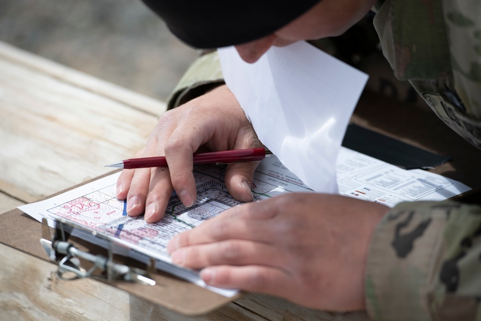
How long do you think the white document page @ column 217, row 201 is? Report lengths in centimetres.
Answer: 32.3 centimetres
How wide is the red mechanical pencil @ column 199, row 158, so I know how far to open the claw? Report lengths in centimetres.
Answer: 0.8 centimetres
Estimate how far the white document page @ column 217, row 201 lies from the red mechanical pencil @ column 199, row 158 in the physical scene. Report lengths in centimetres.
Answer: 3.5 centimetres
